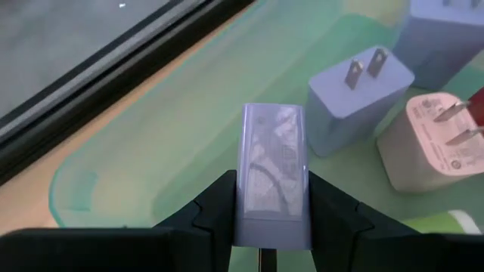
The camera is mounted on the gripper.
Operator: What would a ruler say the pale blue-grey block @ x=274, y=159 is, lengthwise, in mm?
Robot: It's 54mm long.
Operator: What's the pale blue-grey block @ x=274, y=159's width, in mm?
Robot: I'd say 26mm.
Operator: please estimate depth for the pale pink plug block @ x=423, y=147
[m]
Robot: 0.12m or so.
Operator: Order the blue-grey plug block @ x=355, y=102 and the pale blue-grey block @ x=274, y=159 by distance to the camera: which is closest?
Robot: The pale blue-grey block is closest.
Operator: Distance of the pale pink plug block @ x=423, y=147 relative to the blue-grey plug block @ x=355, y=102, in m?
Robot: I'd say 0.04m.
